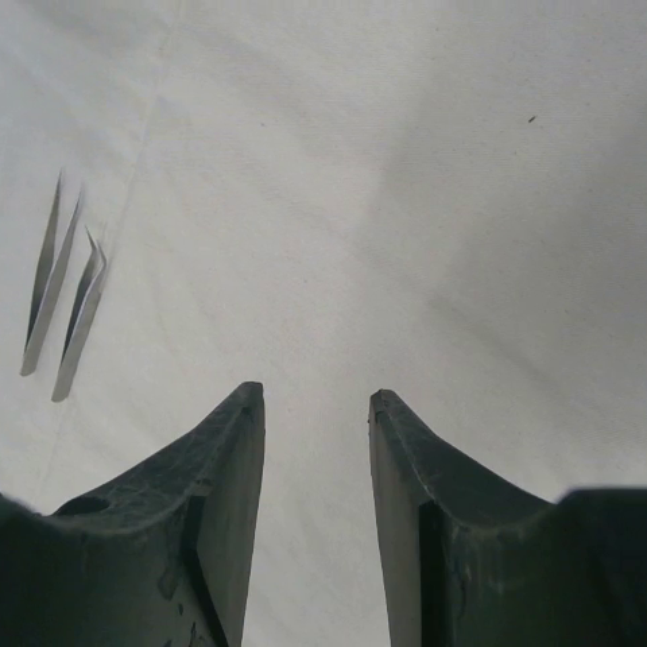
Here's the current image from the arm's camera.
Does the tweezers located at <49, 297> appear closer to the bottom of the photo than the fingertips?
No.

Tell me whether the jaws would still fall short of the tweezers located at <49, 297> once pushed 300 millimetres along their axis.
No.

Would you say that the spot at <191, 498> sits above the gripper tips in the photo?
No.

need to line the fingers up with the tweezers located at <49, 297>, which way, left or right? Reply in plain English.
Relative to the end effector, the tweezers located at <49, 297> falls on the left.

